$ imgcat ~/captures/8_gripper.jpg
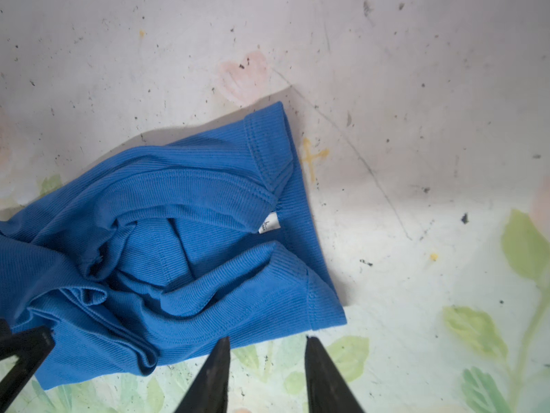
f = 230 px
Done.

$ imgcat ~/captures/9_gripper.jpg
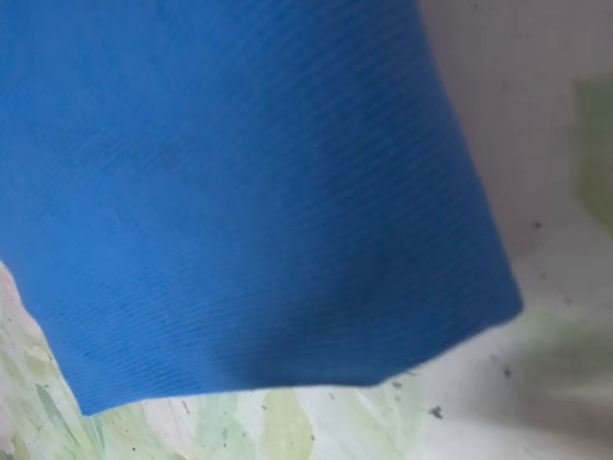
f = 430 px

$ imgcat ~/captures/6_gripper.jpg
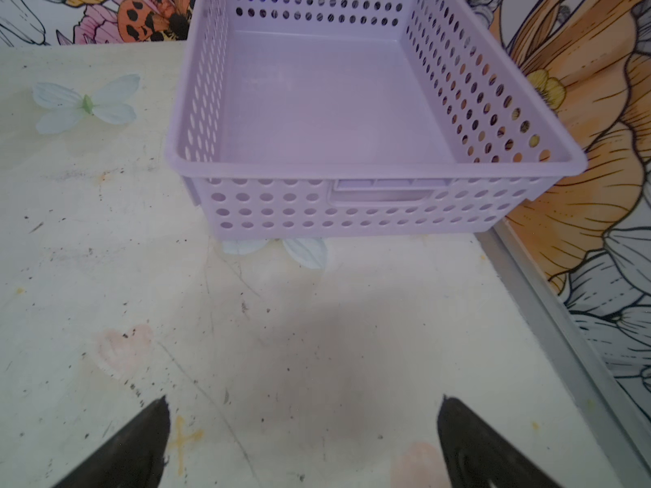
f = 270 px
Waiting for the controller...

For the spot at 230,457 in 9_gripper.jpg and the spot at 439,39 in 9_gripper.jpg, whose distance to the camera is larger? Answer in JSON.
{"answer": "spot at 230,457 in 9_gripper.jpg"}

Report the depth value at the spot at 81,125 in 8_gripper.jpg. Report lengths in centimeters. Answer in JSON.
{"answer_cm": 19.9}

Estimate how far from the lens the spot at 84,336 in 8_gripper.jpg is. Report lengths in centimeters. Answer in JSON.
{"answer_cm": 19.3}

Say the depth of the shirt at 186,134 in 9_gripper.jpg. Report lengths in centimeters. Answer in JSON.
{"answer_cm": 9.2}

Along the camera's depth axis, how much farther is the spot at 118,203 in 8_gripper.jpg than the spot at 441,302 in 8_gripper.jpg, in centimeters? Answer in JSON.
{"answer_cm": 2.7}

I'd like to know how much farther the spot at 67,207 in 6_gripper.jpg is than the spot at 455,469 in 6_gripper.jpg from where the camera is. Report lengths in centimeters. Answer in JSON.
{"answer_cm": 12.5}

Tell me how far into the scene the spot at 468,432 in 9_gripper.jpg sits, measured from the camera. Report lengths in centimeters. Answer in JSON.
{"answer_cm": 11.2}

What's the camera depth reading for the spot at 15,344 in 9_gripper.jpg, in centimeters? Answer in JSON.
{"answer_cm": 27.8}

